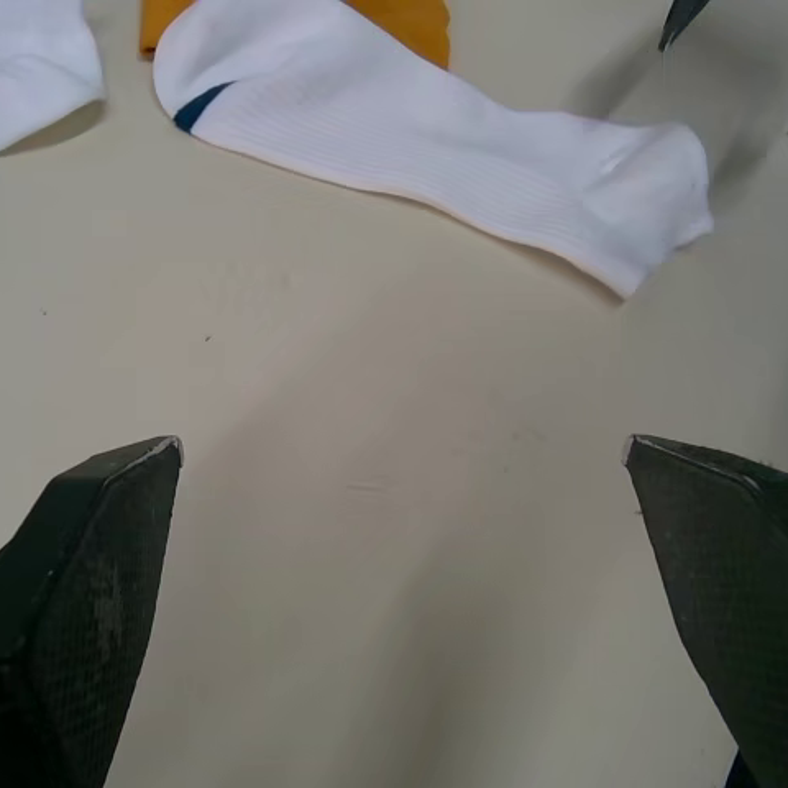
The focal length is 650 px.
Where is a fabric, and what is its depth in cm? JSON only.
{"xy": [325, 99], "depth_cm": 25.6}
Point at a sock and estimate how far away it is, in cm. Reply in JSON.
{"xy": [417, 23], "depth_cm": 29.3}
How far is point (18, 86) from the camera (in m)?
0.224
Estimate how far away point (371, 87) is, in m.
0.267
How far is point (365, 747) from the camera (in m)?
0.132
